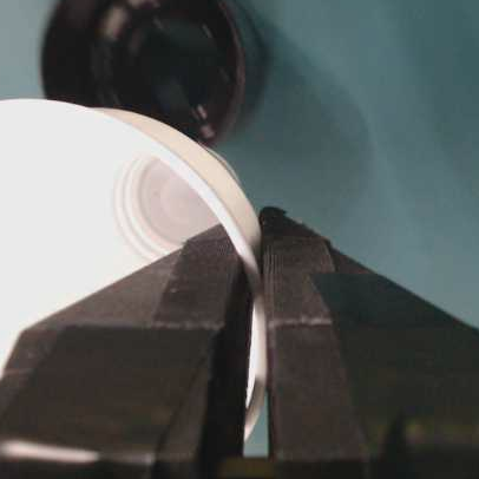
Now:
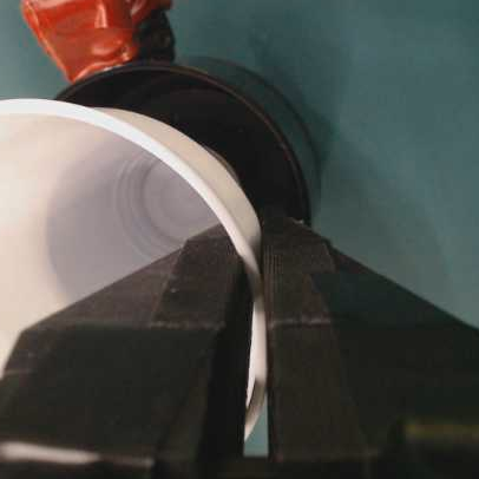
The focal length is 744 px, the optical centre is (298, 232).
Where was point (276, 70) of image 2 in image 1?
out of view
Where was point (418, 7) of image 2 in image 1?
out of view
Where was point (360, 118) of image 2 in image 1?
[296, 21]
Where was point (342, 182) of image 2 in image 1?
[286, 70]
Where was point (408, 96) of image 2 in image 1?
[330, 1]
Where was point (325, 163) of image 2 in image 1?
[272, 57]
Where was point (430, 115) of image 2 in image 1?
[347, 15]
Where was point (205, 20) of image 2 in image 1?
out of view
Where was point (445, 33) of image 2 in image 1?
out of view
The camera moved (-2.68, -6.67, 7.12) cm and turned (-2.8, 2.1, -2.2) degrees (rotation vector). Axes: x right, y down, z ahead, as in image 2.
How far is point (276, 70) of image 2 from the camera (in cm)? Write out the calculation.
Match in image 1: out of view, so can't triangulate
Depth ≈ 22.3 cm
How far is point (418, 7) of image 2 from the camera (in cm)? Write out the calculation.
Match in image 1: out of view, so can't triangulate
Depth ≈ 21.5 cm
